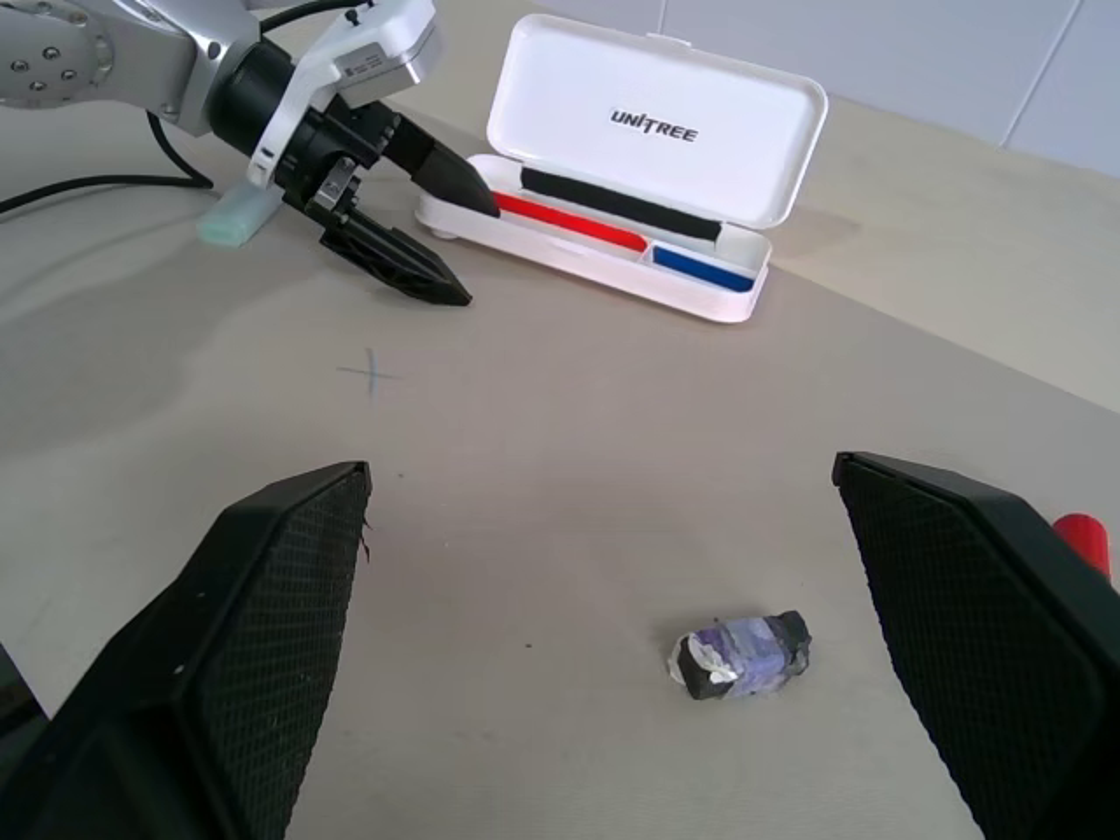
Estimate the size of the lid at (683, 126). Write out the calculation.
Physical size ≈ 18.9 cm
Opposite edges: (502, 74), (807, 162)
Size in pixels = √((807 − 502)² + (162 − 74)²) = 317 px
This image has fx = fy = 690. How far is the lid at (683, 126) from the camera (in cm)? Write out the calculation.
Distance = focal length × physical size / size in pixels = 690 × 18.9 / 317 = 41.1 cm
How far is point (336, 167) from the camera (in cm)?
31.2
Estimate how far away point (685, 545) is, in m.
0.248
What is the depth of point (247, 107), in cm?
30.1
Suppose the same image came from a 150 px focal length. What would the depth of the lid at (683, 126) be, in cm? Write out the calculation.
Distance = focal length × physical size / size in pixels = 150 × 18.9 / 317 = 8.9 cm
